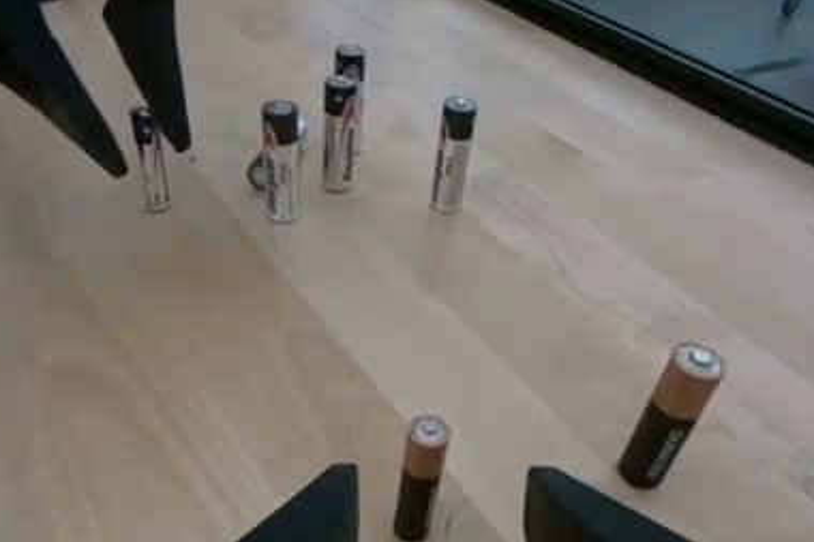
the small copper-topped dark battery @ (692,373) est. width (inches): 0.5
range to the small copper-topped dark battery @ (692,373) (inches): 6.9
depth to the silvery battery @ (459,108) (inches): 10.9
